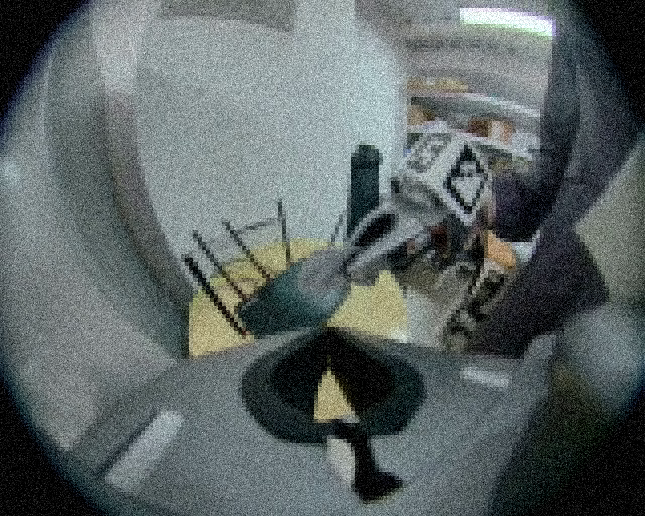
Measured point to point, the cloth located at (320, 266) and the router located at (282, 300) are 0.20 m apart.
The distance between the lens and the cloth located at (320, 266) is 0.16 m.
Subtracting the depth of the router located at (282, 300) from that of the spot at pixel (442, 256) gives -0.18 m.
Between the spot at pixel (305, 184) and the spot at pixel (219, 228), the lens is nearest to the spot at pixel (219, 228).
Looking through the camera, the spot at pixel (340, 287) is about 0.36 m away.
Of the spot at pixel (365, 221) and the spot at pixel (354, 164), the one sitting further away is the spot at pixel (354, 164).
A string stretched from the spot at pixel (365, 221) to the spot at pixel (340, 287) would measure 0.20 m.
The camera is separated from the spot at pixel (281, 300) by 0.32 m.
